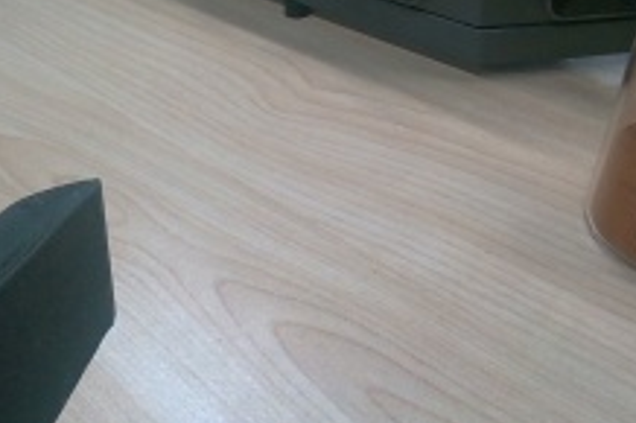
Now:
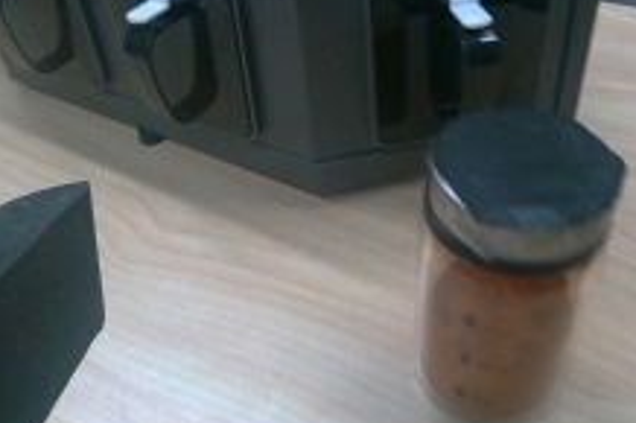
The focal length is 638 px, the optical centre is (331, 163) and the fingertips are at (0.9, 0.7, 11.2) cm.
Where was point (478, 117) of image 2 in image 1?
out of view
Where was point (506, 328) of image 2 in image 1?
out of view
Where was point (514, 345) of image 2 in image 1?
out of view
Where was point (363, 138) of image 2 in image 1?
[536, 7]
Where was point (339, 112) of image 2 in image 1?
out of view
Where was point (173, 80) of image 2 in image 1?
out of view
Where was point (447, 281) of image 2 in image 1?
out of view
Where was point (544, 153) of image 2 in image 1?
out of view
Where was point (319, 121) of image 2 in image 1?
out of view
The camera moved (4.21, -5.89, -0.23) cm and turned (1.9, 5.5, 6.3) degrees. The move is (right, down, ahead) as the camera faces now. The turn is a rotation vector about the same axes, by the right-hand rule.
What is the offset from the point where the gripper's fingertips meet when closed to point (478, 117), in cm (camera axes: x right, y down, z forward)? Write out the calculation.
Match in image 1: out of view, so can't triangulate
Depth ≈ 19.7 cm
Right of the camera = (x − centre x) × depth ÷ focal length = (478 − 331) × 19.7 ÷ 638 = 4.5 cm
Down from the camera = (y − centre y) × depth ÷ focal length = (117 − 163) × 19.7 ÷ 638 = -1.4 cm
From the fingertips = (right, down, depth) − fingertips = (4.5, -1.4, 19.7) − (0.9, 0.7, 11.2) = (3.6, -2.1, 8.5) cm
If I closed now, would that point be between the fingertips? no
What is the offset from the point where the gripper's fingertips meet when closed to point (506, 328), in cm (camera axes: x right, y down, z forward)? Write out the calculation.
Match in image 1: out of view, so can't triangulate
Depth ≈ 19.1 cm
Right of the camera = (x − centre x) × depth ÷ focal length = (506 − 331) × 19.1 ÷ 638 = 5.2 cm
Down from the camera = (y − centre y) × depth ÷ focal length = (328 − 163) × 19.1 ÷ 638 = 4.9 cm
From the fingertips = (right, down, depth) − fingertips = (5.2, 4.9, 19.1) − (0.9, 0.7, 11.2) = (4.3, 4.2, 7.9) cm
If I closed now, would that point be between the fingertips? no
